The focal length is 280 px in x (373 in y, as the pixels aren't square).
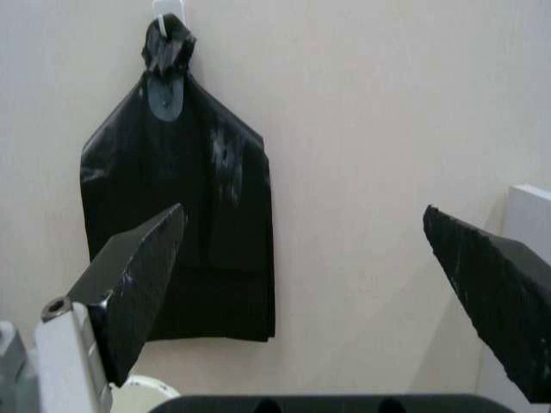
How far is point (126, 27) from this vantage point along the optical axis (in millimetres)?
429

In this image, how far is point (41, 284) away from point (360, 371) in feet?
2.048

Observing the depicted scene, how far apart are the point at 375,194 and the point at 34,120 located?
579 mm

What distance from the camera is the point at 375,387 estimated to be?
0.539m

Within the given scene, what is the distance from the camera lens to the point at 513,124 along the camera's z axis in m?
0.422

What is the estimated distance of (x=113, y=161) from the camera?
450 mm

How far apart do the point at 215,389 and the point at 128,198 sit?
33.2 centimetres

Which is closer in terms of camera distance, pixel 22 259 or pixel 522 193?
pixel 522 193

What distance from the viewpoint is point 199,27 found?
1.390ft

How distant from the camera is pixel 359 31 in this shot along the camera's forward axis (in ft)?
1.344

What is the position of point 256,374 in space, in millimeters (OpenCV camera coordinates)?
(-32, 247, 549)

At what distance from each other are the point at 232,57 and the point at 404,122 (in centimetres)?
27.7

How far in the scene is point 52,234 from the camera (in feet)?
1.669

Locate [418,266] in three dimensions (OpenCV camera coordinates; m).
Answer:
(0.251, 0.076, 0.480)

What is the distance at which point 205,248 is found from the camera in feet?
1.558

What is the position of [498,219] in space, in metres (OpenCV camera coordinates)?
(0.366, 0.016, 0.452)

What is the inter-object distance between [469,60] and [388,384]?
1.447 ft

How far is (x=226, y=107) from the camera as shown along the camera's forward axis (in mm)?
448

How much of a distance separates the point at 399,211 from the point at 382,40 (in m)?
0.202
